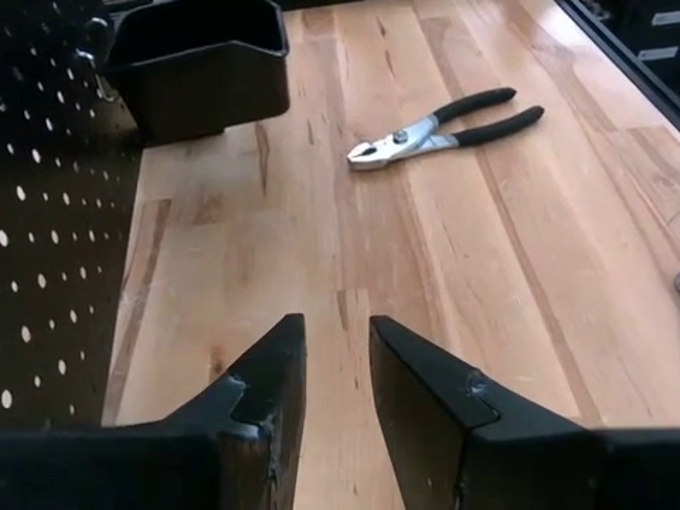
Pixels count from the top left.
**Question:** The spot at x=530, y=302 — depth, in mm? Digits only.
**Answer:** 247

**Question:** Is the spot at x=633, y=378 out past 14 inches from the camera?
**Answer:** no

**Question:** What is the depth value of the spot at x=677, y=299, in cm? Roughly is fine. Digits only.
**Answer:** 24

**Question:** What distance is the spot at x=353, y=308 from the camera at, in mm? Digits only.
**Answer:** 250

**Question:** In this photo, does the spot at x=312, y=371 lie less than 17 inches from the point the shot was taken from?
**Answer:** yes

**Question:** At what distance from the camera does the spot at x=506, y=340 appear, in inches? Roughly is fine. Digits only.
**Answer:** 9

